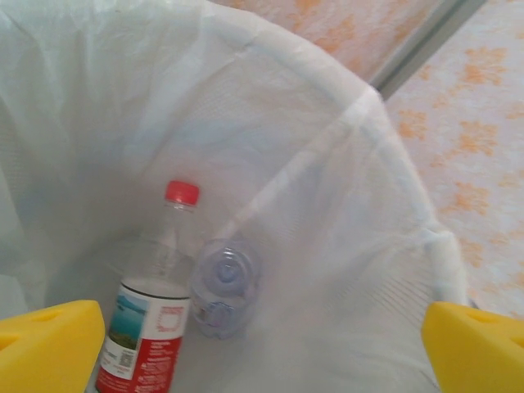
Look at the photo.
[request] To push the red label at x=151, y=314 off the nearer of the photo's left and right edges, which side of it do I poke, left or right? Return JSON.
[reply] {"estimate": "right"}
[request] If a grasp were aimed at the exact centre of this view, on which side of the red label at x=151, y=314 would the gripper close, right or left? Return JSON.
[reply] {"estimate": "right"}
